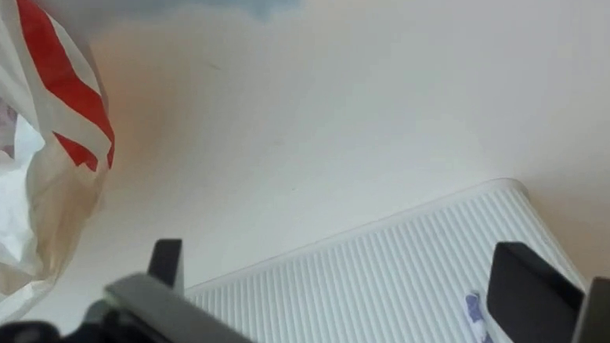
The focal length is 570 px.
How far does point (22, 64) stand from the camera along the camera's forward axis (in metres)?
0.28

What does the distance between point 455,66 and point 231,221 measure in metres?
0.21

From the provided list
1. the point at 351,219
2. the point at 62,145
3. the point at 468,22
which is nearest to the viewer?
the point at 62,145

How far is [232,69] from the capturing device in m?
0.42

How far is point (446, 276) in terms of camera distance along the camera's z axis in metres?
0.43

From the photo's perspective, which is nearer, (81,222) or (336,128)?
(81,222)

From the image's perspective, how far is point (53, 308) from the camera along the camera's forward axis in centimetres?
51.5

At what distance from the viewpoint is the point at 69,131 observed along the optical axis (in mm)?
325

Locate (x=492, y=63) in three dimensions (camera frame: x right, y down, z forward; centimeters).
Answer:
(13.5, -7.9, 44.3)

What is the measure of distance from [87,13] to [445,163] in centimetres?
29.9

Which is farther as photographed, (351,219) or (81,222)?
(351,219)

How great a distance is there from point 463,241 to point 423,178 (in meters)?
0.06

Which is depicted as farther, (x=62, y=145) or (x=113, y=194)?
(x=113, y=194)

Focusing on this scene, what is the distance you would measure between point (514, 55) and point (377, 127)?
0.357 feet

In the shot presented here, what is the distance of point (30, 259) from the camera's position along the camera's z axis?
31.5 cm

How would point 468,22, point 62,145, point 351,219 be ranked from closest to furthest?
point 62,145
point 468,22
point 351,219

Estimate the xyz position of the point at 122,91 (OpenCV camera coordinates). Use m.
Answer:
(-0.137, -0.061, 0.421)

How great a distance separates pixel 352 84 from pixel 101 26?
188 mm

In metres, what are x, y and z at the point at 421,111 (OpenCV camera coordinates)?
(0.088, -0.046, 0.455)

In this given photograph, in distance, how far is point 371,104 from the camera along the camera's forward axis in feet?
1.47

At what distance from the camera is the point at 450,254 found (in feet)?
1.46

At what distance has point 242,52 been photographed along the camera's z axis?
0.42 meters

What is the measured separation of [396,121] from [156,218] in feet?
0.70
